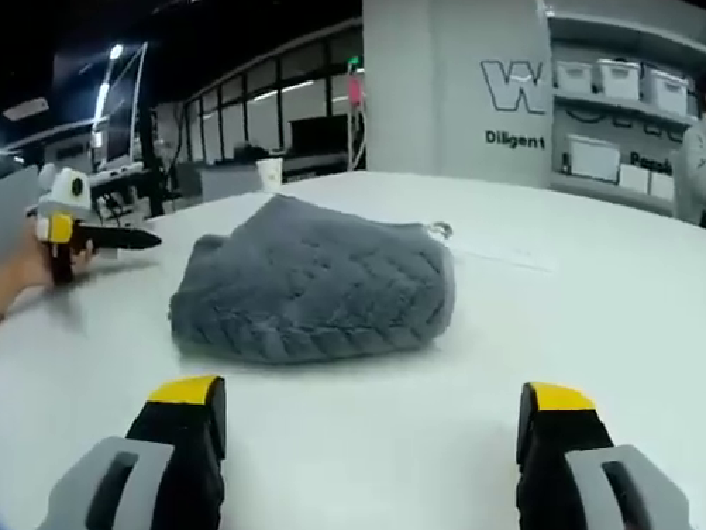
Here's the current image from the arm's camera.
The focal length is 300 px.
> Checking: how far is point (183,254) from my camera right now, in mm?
About 359 millimetres
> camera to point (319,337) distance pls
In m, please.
About 0.159 metres
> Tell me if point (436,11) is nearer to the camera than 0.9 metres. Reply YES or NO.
NO
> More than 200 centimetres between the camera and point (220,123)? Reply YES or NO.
YES
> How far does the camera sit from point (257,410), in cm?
About 14.0 centimetres
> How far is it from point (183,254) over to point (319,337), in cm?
About 29.6 centimetres
